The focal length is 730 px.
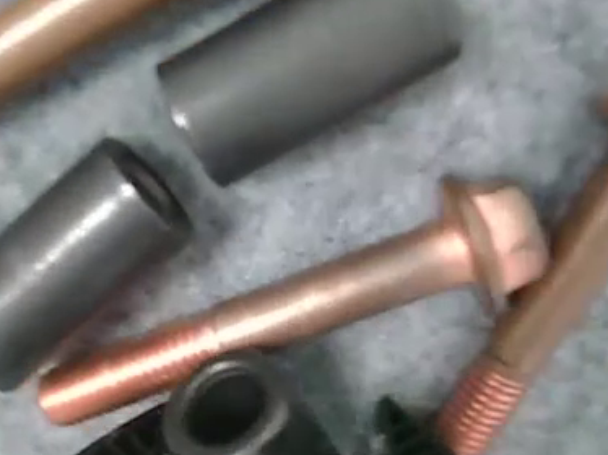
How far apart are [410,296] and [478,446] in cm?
3.2

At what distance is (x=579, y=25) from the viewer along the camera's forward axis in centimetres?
10.6

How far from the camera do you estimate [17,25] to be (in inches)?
3.38

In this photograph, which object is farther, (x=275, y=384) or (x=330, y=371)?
(x=330, y=371)

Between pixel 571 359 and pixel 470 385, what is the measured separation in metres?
0.022

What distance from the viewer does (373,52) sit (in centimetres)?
8.7

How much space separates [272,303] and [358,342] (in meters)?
0.021

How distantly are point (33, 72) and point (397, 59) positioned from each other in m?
0.044

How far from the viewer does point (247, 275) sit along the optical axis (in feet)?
0.365

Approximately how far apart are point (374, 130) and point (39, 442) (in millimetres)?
73

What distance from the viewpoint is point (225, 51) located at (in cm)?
8.8

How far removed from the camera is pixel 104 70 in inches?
3.85

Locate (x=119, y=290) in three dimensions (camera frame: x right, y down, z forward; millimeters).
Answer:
(-24, 8, 95)

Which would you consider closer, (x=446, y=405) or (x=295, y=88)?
(x=295, y=88)

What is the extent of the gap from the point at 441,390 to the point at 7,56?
0.084 meters

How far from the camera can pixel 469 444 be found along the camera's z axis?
118 millimetres

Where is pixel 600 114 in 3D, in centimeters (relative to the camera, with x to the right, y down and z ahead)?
(4.3, -1.6, 11.1)

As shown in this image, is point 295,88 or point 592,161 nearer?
point 295,88

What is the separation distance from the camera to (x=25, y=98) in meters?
0.097

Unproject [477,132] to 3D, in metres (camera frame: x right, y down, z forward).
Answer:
(0.025, -0.014, 0.109)

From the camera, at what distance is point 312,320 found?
0.342 feet
